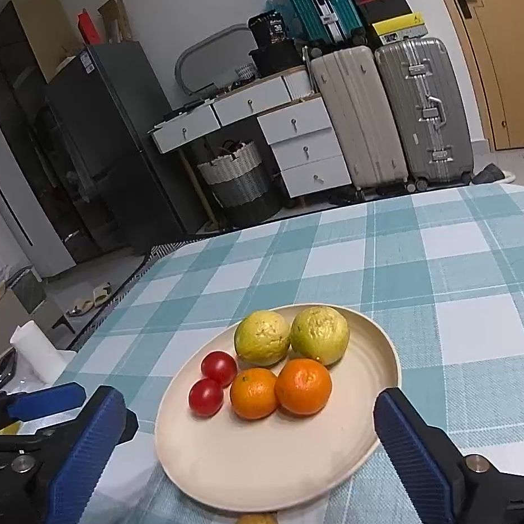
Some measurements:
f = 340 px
For the red tomato near (204, 398) to have a smaller x coordinate than the orange near (303, 388), which way must the x-axis increase across the image: right or left?
=> Right.
Knock the orange near (303, 388) into the red tomato near (204, 398): which way does the red tomato near (204, 398) go on camera, left or right?
=> Left.
